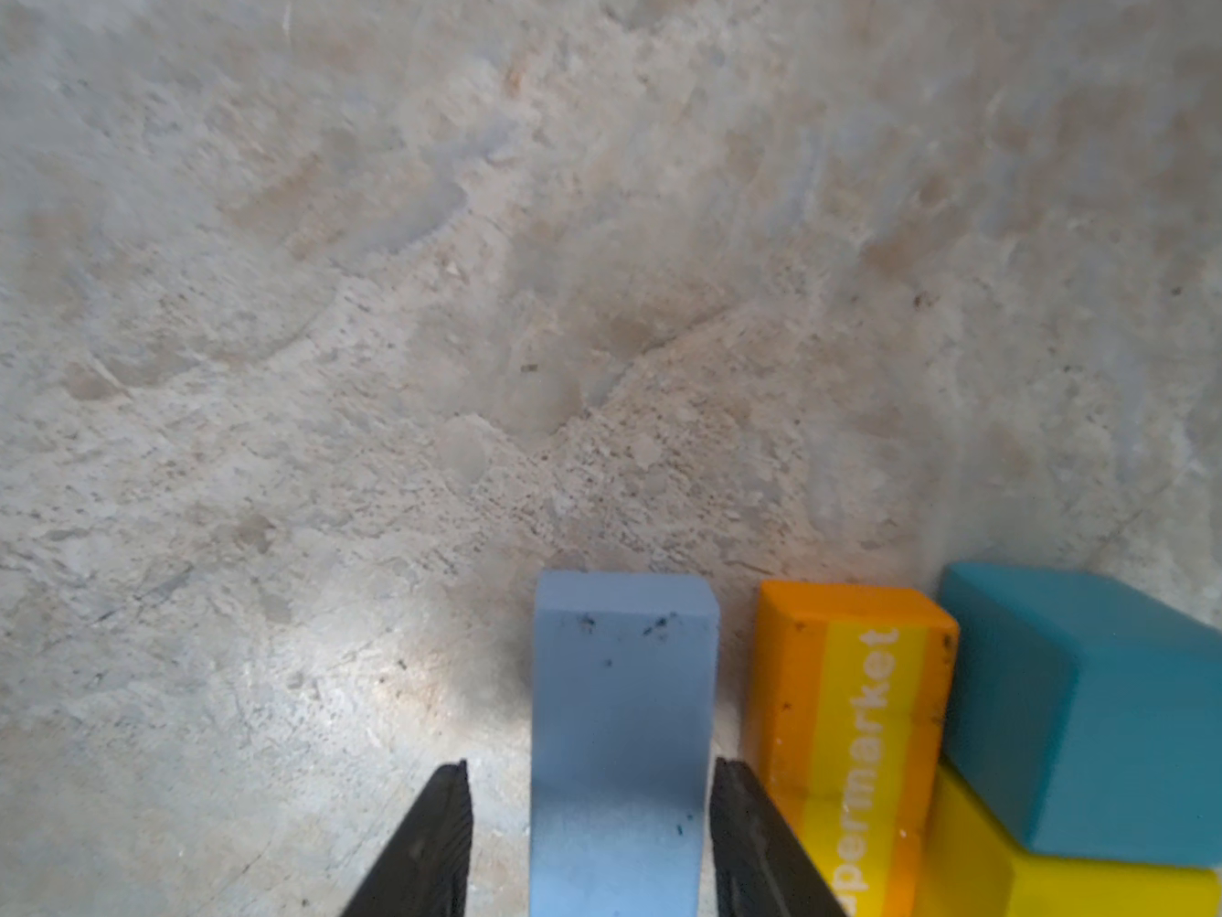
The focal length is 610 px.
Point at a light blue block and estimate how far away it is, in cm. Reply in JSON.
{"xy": [622, 628], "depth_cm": 9.0}
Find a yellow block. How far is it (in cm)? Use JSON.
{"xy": [1000, 899], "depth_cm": 8.7}
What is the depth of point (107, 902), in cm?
12.1
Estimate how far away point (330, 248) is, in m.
0.10
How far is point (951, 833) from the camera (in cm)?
9.7
